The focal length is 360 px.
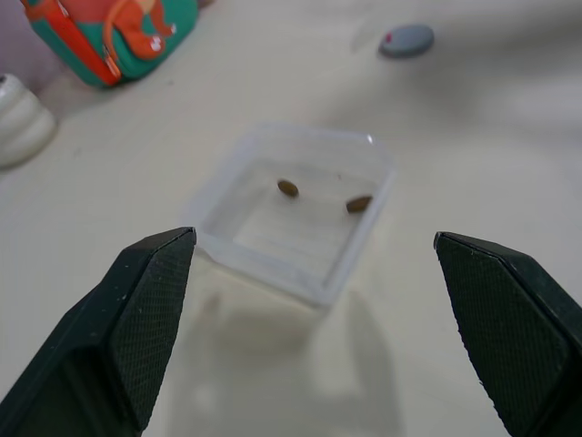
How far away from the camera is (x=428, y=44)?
1.096 ft

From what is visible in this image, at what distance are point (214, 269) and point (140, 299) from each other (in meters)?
0.182

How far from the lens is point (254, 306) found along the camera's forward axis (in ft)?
0.711

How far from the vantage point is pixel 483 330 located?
0.260ft

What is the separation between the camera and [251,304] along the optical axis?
21.8 cm

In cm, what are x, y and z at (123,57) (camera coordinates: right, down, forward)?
(-21.0, -20.3, 44.4)

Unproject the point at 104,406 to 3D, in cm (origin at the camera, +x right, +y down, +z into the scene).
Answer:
(-3.2, 3.2, 6.1)

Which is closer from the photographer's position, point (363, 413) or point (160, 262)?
point (160, 262)

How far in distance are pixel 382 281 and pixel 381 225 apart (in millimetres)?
38

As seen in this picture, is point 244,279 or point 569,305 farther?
point 244,279

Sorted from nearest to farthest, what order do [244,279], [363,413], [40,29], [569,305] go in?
[569,305]
[363,413]
[244,279]
[40,29]

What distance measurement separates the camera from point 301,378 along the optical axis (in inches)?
7.13

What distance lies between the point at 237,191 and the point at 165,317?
21.9 centimetres

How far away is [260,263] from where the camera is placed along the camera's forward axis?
0.767ft

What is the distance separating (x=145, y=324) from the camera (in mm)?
69

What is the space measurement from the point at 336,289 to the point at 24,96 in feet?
1.520

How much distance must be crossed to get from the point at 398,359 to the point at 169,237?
0.430ft

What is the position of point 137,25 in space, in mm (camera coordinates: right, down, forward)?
(-190, -241, 440)

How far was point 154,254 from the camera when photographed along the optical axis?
3.02 inches

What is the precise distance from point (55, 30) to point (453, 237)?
0.485m

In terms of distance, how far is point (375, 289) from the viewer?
0.197 m

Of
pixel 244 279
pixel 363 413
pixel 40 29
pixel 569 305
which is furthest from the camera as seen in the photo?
pixel 40 29

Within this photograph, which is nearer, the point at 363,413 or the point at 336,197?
the point at 363,413
